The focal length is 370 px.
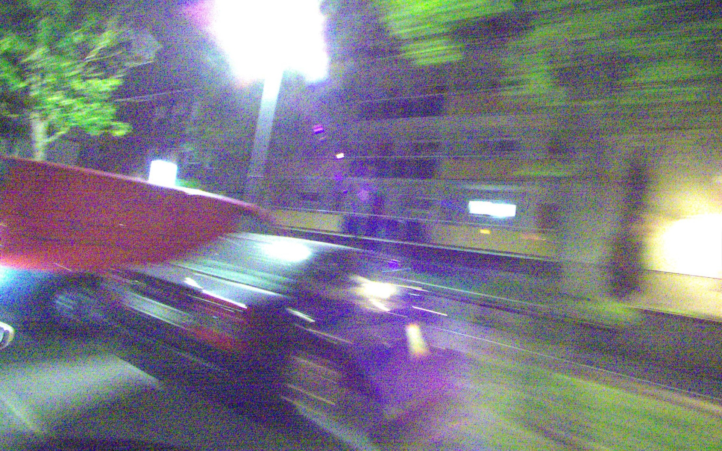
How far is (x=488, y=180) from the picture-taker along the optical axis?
16.3m

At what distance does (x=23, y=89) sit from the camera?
27.2ft

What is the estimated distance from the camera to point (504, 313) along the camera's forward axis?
8.96m

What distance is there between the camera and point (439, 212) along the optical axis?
1744 cm

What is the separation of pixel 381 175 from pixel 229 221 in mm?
12795

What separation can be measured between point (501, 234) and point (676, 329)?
25.1ft

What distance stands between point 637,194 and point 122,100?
13692 millimetres

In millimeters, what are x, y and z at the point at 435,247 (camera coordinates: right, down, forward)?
(3140, 489, 15993)

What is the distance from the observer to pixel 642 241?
33.8 ft

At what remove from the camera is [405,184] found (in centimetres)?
1754

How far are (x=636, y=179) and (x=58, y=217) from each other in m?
13.1

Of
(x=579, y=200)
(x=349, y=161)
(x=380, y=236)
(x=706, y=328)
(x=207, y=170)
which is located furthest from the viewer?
(x=207, y=170)

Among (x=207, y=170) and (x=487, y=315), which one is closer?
(x=487, y=315)

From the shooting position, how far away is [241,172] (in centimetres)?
2144

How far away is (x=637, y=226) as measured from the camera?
10393mm

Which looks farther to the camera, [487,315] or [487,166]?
[487,166]

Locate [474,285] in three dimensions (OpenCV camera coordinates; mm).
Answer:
(3228, 1385, 10726)

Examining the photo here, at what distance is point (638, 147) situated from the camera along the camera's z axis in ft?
10.3

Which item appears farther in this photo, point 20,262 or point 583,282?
point 583,282

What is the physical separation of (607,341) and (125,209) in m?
9.09

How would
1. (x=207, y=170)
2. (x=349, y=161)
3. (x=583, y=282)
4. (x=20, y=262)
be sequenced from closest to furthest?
(x=20, y=262)
(x=583, y=282)
(x=349, y=161)
(x=207, y=170)

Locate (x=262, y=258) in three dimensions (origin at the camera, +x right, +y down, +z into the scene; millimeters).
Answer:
(-880, 198, 3270)

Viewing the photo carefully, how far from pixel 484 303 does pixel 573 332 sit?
197 centimetres
